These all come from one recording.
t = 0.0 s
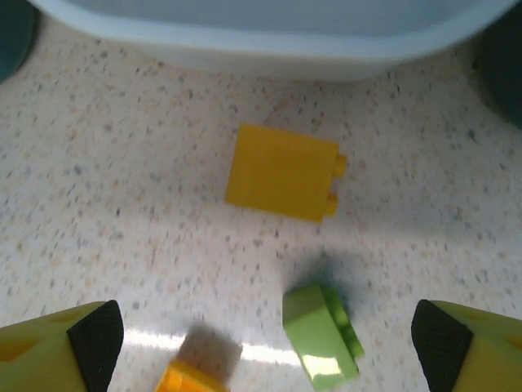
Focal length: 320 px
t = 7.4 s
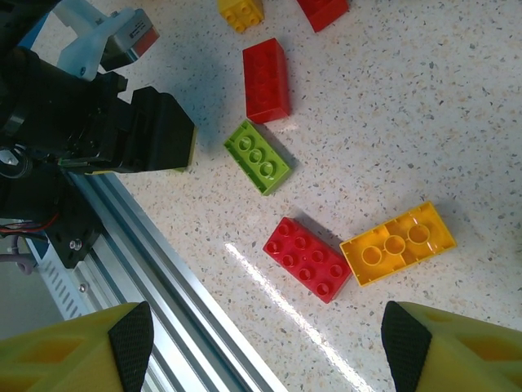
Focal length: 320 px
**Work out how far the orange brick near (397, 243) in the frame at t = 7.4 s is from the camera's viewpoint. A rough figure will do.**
0.20 m

